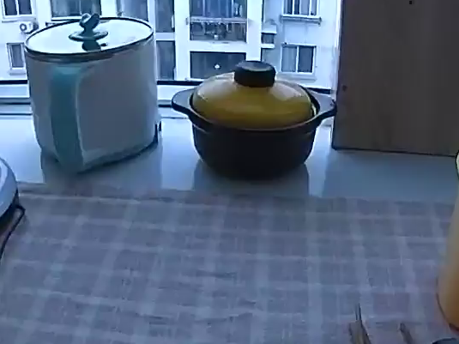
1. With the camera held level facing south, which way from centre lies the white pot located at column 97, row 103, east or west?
East.
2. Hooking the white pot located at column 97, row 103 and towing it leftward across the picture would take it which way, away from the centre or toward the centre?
Away from the centre.
